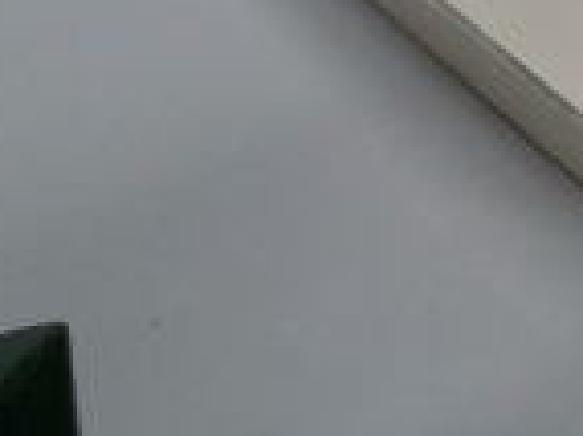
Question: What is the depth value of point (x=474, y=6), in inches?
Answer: Approx. 7.5 in.

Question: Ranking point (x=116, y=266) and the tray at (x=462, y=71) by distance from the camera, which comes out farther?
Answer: The tray at (x=462, y=71).

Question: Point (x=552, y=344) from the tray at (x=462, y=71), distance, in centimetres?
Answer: Approx. 5.7 cm.

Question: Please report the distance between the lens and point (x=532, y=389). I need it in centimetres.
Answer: Approx. 13.3 cm.

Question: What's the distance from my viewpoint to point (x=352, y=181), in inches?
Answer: Approx. 6.3 in.

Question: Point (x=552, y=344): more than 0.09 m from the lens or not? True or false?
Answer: True.

